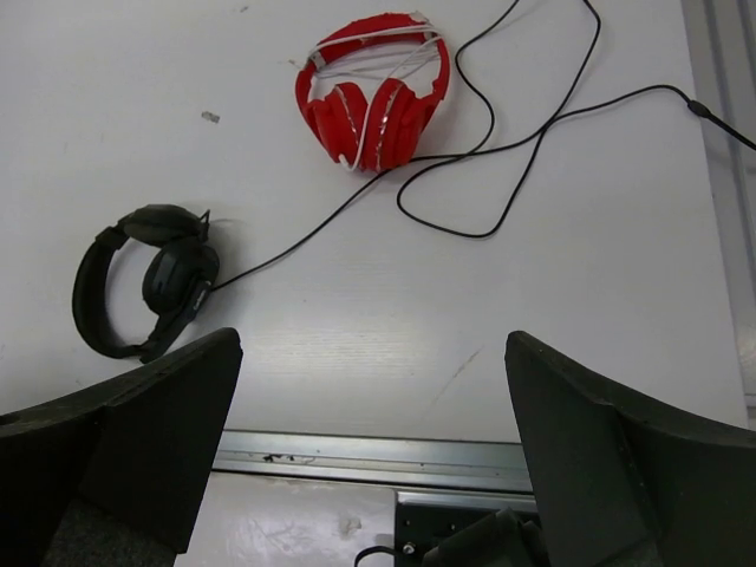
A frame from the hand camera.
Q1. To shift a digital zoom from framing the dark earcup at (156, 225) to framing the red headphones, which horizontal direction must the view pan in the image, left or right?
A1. right

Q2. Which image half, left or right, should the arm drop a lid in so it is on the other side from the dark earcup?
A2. right

